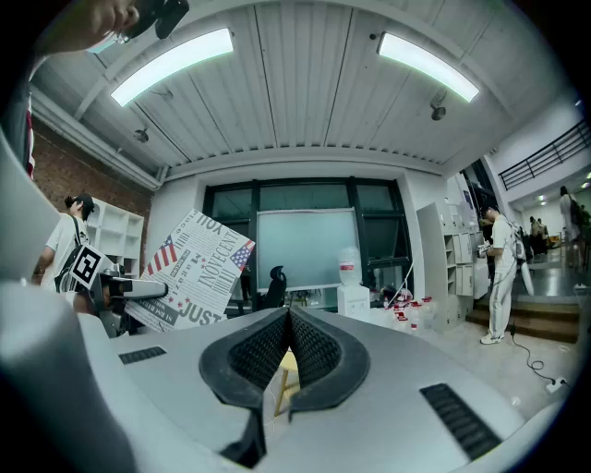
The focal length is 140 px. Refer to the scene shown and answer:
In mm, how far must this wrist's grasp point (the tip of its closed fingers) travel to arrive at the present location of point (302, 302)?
2127

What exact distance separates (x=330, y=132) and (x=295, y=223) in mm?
1396

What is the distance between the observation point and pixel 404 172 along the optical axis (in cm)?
194.8

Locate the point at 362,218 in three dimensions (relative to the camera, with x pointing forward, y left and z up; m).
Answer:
(2.046, -1.066, 0.291)

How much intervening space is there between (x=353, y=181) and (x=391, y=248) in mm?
1365

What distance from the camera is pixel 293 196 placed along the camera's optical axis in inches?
89.98

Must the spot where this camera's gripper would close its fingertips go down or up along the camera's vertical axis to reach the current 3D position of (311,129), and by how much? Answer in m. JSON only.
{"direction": "up", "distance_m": 1.474}

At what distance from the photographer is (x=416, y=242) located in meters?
1.80

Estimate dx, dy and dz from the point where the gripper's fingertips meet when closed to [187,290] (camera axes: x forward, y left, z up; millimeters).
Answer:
(110, 193, -48)

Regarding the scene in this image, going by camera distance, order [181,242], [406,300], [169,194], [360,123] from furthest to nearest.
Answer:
[169,194], [406,300], [360,123], [181,242]

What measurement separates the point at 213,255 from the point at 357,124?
7.065 ft

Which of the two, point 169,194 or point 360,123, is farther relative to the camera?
point 169,194

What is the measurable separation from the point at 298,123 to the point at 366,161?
118.3cm

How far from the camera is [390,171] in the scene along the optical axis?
6.518 ft

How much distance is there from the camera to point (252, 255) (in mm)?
1997

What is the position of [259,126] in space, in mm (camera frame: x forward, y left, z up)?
(1475, 434, 1409)

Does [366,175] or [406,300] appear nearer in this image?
[406,300]

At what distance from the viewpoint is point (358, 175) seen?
85.99 inches

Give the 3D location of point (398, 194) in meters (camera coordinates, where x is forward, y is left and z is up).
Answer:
(2.143, -1.898, 0.777)

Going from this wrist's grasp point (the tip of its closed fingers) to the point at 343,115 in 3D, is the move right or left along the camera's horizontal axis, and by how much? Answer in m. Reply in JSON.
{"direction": "right", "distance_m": 0.609}

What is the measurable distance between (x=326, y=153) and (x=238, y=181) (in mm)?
1488

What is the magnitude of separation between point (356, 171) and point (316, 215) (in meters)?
1.01

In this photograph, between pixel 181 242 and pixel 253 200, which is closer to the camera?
pixel 181 242

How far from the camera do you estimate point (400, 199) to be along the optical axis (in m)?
2.12

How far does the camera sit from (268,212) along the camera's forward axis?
215.1cm

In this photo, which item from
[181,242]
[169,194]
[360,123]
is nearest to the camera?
[181,242]

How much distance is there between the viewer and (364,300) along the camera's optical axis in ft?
4.43
